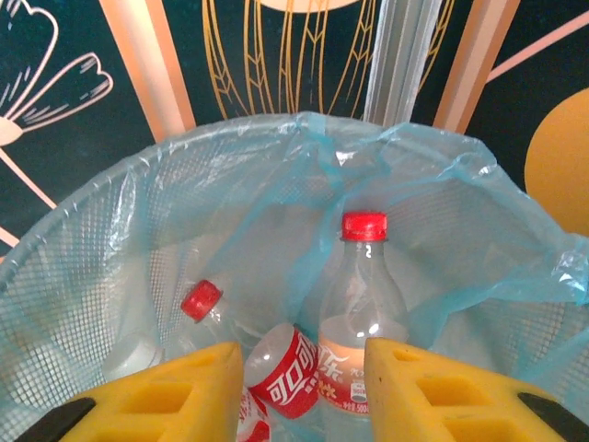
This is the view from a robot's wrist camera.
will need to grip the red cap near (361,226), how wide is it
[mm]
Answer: 18 millimetres
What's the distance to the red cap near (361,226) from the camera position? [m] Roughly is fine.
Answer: 0.23 metres
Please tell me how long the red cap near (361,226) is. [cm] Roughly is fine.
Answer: 3 centimetres
